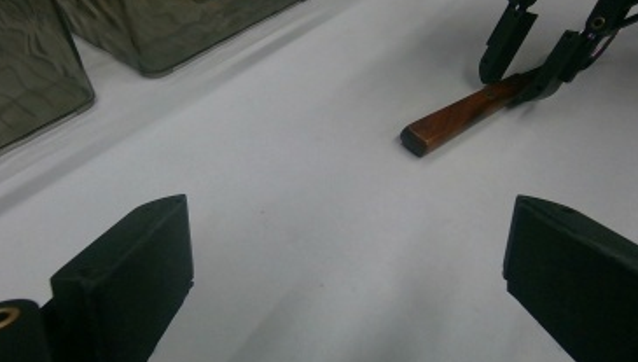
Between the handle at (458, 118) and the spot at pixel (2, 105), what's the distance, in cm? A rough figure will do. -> 21 centimeters
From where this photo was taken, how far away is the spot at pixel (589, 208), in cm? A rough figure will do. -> 17 centimeters
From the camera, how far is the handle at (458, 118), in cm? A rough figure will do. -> 19 centimeters
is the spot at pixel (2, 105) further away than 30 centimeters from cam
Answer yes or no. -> no
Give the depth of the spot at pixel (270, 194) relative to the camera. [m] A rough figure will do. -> 0.16 meters
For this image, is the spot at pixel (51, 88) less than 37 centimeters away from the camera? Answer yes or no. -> yes
